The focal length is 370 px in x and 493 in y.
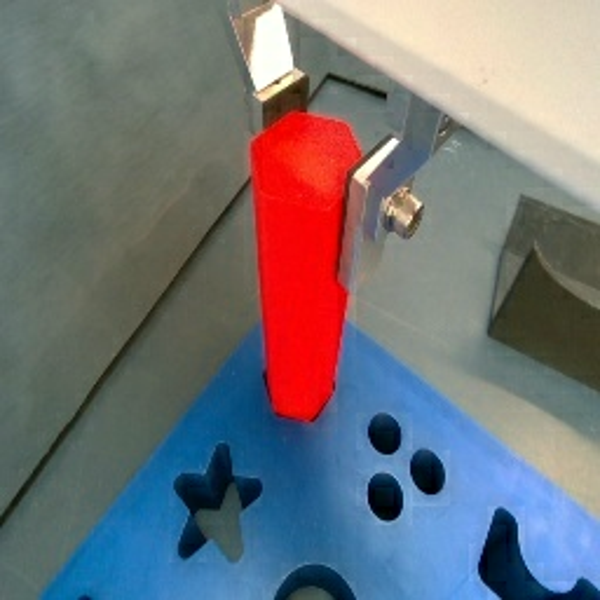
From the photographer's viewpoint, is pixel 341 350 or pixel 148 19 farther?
pixel 148 19

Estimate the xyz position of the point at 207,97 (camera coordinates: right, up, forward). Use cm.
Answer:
(-8.3, 15.0, 35.5)

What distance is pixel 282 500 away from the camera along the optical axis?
191 mm

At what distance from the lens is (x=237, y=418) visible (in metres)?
0.212

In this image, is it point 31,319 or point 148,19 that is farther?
point 148,19

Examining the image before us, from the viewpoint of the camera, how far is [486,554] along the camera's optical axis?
0.210 m

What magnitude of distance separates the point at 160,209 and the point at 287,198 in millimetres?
228

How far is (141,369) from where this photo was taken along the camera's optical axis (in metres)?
0.284

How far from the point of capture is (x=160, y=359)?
0.288 metres

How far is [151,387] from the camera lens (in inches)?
10.88

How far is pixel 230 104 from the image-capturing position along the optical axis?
0.373m

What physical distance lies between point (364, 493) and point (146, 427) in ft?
0.521

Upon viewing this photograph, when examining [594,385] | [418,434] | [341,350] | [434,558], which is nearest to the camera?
[434,558]

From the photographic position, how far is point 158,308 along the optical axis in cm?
31.2

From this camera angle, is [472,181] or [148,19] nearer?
[148,19]

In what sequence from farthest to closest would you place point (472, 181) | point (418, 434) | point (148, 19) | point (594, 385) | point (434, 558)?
point (472, 181)
point (148, 19)
point (594, 385)
point (418, 434)
point (434, 558)

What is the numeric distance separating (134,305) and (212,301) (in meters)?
0.062

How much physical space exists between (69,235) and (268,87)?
0.208 meters

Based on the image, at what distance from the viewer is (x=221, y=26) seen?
37.1 cm

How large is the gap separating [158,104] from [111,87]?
3.9cm

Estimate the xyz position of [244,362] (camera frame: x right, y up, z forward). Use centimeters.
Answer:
(-3.0, -2.8, 23.0)

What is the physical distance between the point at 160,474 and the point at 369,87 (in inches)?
16.93

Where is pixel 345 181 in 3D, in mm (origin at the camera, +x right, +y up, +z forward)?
(17, 29, 116)
